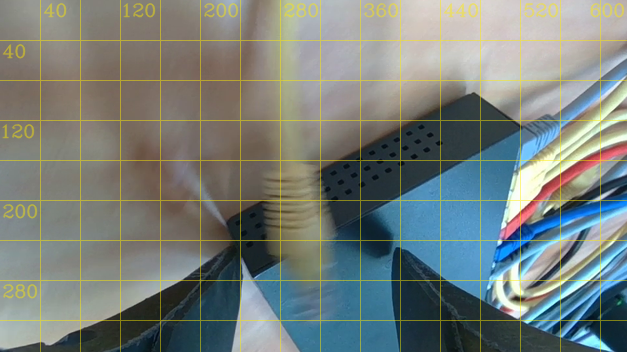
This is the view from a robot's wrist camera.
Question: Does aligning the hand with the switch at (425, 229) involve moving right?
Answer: yes

